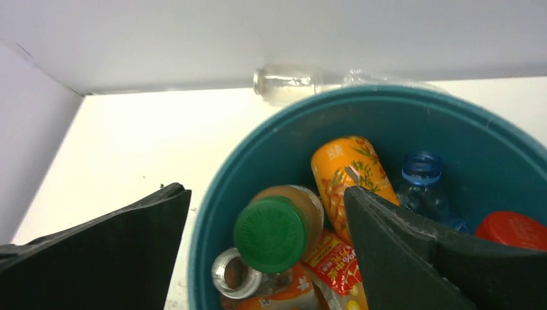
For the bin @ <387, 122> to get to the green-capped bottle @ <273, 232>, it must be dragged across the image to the left.
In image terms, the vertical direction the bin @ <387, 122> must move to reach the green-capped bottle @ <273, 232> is down.
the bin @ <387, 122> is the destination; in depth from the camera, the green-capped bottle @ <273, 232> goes farther
